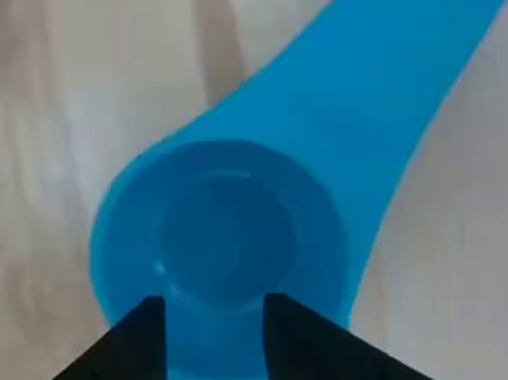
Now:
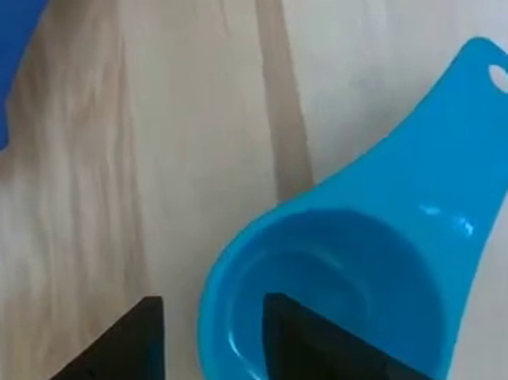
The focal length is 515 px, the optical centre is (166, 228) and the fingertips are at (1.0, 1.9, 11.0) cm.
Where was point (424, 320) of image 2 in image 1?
[334, 250]
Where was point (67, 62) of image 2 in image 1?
out of view
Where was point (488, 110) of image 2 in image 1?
out of view
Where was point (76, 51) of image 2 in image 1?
out of view
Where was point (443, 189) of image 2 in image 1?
[359, 104]
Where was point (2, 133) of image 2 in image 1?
out of view
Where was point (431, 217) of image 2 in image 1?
[340, 139]
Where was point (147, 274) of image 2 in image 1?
[82, 196]
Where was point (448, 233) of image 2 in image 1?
[361, 157]
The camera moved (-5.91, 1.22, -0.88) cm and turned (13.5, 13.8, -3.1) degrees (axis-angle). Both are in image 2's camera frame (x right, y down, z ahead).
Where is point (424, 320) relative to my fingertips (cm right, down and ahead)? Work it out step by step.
Match in image 1: (334, 250)
Lens distortion: small
With the camera's turn undone = (334, 250) rotated by (-13.5, -13.8, 3.1) degrees = (203, 377)
Disparity in x = 203 - 424 = -221 px
Pixels from centre = 203 - 166 = 37 px
Depth = (focal length * move right - pixels from centre * move ahead) / disparity = (515 * (-5.91) - 37 * (-0.88)) / (-221) = (-3043.65 - (-32.56)) / (-221) = -3011.09 / (-221) = 13.6 cm
Right of the camera = (x - centre x) * depth / focal length = (424 - 166) * 13.6 / 515 = 6.8 cm
Down from the camera = (y - centre y) * depth / focal length = (320 - 228) * 13.6 / 515 = 2.4 cm
Offset = (right, down, depth) - fingertips = (6.8, 2.4, 13.6) - (1.0, 1.9, 11.0) = (5.8, 0.5, 2.6) cm
Would the fingertips close on that exact spot? no
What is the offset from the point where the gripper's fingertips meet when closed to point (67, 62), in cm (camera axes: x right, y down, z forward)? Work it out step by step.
Match in image 1: out of view, so can't triangulate
Depth by eye ≈ 16.2 cm
Right of the camera = (x - centre x) * depth / focal length = (67 - 166) * 16.2 / 515 = -3.1 cm
Down from the camera = (y - centre y) * depth / focal length = (62 - 228) * 16.2 / 515 = -5.2 cm
Offset = (right, down, depth) - fingertips = (-3.1, -5.2, 16.2) - (1.0, 1.9, 11.0) = (-4.1, -7.1, 5.2) cm
Would the fingertips close on that exact spot? no
